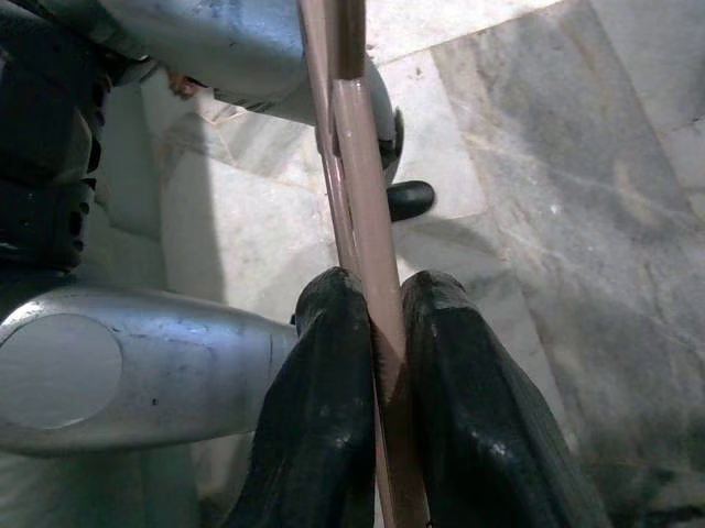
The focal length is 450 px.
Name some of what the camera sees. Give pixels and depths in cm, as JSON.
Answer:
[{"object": "bar", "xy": [359, 166], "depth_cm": 8.7}]

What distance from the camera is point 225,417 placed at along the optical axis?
0.848 feet

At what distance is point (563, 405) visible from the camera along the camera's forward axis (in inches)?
27.68

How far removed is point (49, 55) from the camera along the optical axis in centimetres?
24.8

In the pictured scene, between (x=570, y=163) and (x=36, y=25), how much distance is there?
74.5 cm

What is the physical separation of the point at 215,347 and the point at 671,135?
2.676ft

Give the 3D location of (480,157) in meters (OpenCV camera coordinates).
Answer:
(0.224, -0.176, 0.781)

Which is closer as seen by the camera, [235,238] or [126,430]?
[126,430]

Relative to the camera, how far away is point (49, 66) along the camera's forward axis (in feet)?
0.813

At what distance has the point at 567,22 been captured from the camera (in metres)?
0.791

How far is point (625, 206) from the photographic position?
733 mm

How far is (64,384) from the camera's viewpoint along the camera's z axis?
0.213 meters

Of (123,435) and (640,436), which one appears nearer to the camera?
(123,435)

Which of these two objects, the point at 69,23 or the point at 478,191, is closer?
the point at 69,23

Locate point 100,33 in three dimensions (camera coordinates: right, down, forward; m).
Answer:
(-0.150, -0.135, 0.267)

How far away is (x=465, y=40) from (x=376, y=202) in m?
0.856

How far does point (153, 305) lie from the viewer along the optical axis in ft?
0.805

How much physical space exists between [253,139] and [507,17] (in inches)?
20.68
